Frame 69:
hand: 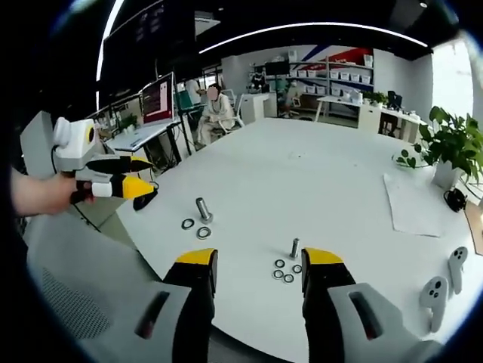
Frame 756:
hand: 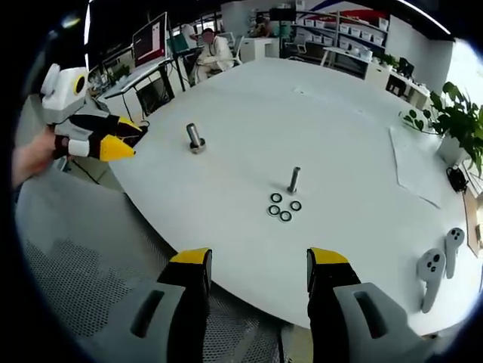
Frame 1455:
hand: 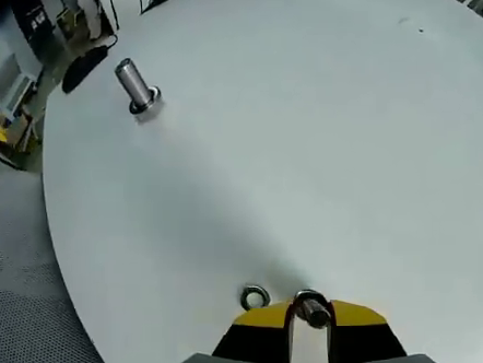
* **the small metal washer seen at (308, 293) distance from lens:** 5.0 inches
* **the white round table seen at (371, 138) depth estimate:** 6.6 inches
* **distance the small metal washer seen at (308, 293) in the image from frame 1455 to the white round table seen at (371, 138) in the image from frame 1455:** 5.2 inches
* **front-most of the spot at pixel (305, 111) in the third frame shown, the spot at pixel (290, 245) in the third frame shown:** The spot at pixel (290, 245) in the third frame shown
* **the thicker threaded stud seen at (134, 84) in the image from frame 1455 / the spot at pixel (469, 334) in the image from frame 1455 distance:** 14.2 inches
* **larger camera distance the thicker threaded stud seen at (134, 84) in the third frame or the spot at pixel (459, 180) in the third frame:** The thicker threaded stud seen at (134, 84) in the third frame
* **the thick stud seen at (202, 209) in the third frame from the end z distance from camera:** 13.8 inches
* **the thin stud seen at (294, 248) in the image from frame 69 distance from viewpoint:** 9.8 inches
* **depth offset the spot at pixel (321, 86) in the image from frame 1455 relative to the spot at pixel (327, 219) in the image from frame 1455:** 2.0 inches
